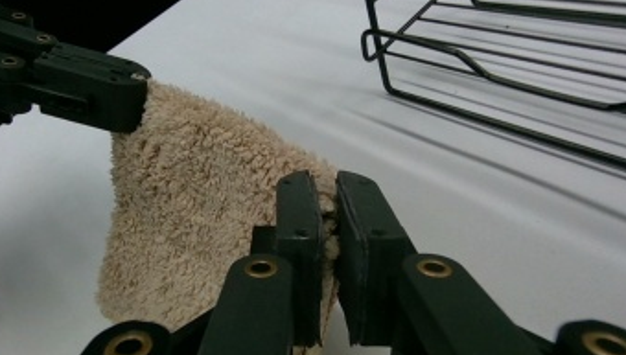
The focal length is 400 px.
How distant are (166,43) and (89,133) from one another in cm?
13.3

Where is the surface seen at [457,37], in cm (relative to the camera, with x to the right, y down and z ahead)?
(10.0, -9.7, 28.3)

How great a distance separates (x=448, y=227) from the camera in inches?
7.68

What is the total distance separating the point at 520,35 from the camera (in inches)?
10.50

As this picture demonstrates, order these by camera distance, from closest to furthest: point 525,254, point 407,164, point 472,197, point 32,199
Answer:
point 525,254
point 472,197
point 407,164
point 32,199

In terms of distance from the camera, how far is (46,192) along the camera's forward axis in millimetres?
308

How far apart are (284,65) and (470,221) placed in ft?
0.649

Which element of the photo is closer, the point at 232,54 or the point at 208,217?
the point at 208,217

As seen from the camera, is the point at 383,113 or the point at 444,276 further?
the point at 383,113

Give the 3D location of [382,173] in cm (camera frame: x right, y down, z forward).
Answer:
(3.8, -0.2, 22.7)

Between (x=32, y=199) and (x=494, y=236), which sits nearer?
(x=494, y=236)

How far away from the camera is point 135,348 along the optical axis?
55mm

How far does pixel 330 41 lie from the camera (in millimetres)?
326

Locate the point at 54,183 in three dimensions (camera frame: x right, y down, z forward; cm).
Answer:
(-21.1, 0.4, 31.3)

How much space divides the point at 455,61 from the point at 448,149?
0.255ft

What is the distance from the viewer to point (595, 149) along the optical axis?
197 mm

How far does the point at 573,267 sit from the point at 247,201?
0.137m

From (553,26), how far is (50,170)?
1.287 feet

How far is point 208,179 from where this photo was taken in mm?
138

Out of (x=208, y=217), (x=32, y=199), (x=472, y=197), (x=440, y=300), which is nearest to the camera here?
(x=440, y=300)

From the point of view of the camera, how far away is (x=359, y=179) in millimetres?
106

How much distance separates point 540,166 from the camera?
20.3 centimetres

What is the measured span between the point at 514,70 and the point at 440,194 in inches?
3.98
